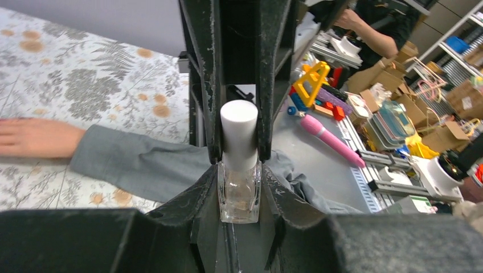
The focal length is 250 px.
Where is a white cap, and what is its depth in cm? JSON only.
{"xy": [238, 112], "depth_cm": 10.0}
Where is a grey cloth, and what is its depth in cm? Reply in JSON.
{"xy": [148, 166], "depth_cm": 42.9}
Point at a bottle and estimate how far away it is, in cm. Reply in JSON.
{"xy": [240, 164], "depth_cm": 11.3}
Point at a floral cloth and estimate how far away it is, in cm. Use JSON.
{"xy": [81, 79], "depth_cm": 52.3}
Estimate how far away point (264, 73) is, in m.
0.104
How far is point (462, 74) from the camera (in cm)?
332.9
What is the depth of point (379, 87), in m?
2.853
